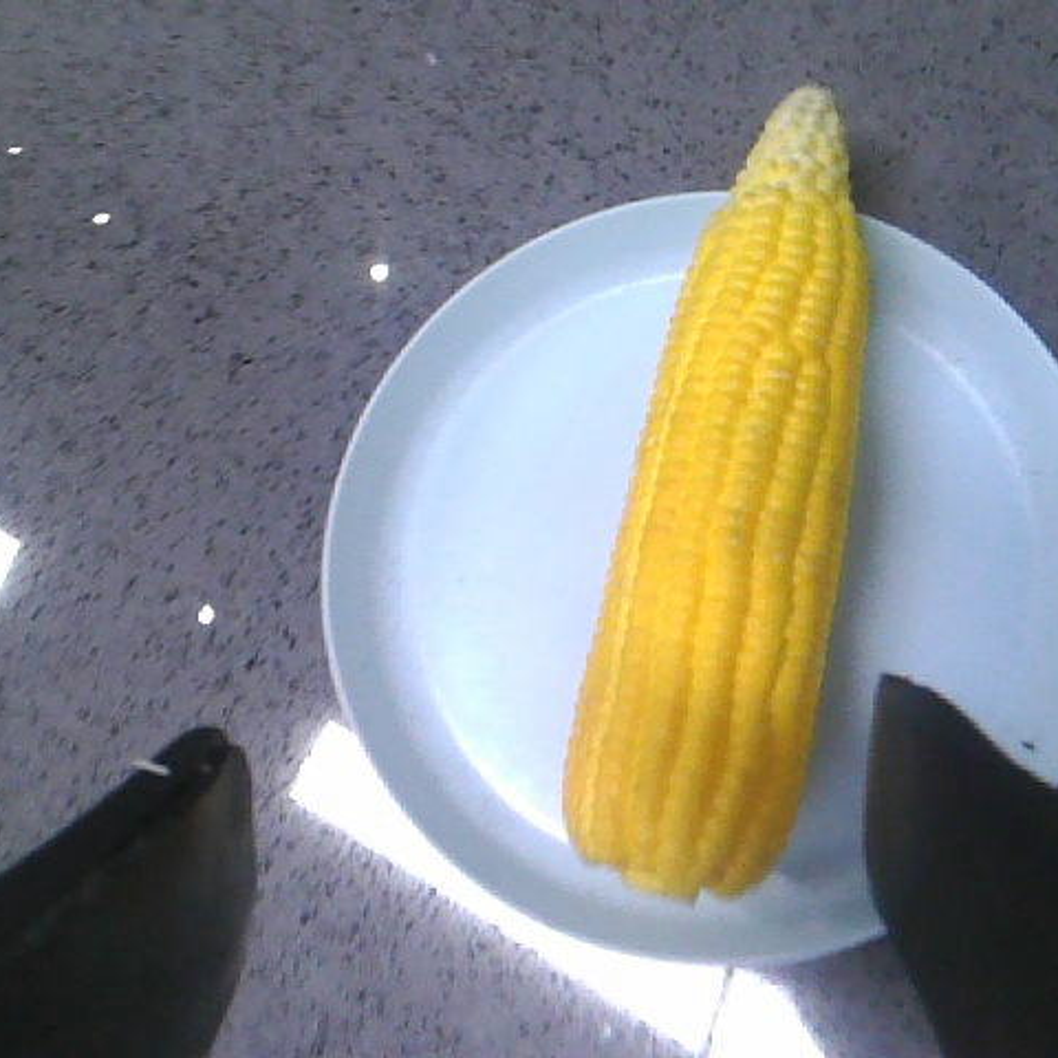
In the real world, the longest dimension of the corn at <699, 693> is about 7.0 inches.
